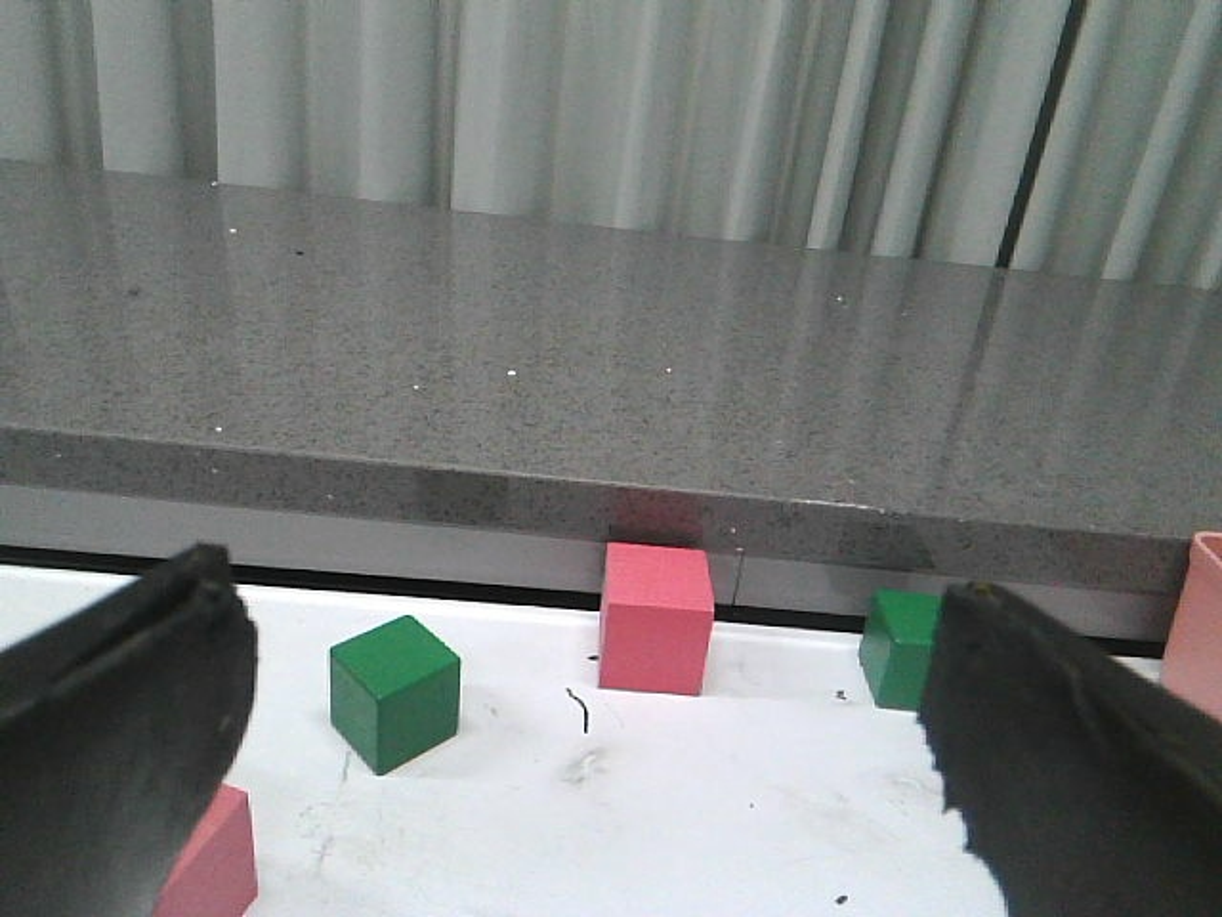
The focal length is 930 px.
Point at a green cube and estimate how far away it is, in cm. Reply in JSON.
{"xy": [392, 673], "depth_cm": 45.7}
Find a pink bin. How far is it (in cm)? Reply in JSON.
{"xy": [1194, 644], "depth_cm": 54.6}
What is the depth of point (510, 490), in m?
0.560
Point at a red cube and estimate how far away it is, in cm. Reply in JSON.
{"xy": [655, 587], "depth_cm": 52.2}
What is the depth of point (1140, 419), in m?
0.738
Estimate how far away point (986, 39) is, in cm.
107.6
